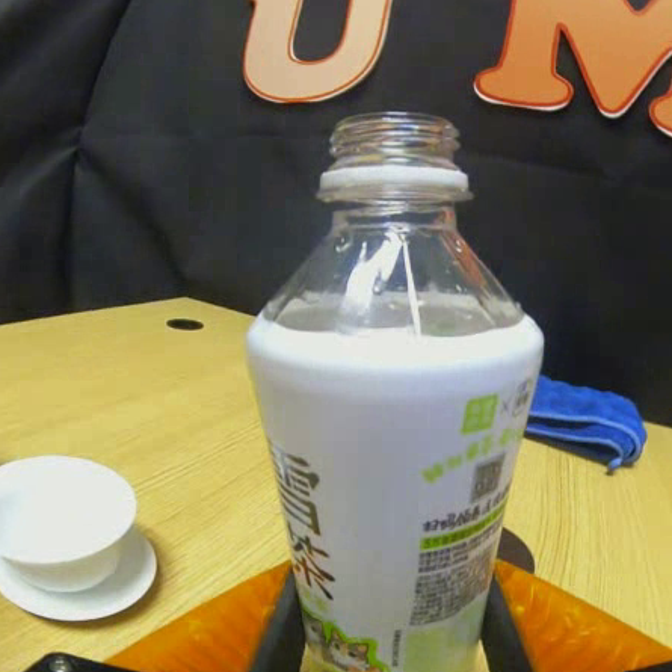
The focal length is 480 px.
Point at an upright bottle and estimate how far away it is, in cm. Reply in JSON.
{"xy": [394, 434], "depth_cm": 7.9}
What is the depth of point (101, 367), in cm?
52.0
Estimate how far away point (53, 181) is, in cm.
69.4
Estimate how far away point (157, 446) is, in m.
0.385
